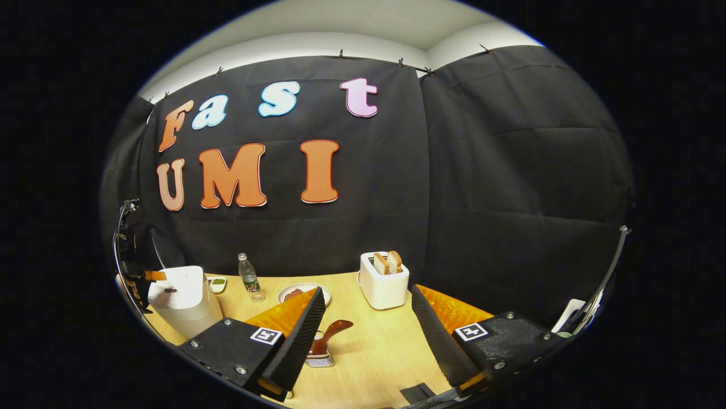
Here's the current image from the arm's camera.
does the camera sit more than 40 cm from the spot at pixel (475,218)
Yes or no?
Yes.
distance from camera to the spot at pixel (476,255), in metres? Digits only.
0.634
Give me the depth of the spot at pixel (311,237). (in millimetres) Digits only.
764
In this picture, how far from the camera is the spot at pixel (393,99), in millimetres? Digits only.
775
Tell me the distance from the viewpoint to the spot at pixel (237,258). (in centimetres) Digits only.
67.4
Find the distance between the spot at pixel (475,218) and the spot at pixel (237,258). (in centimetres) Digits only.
107.4
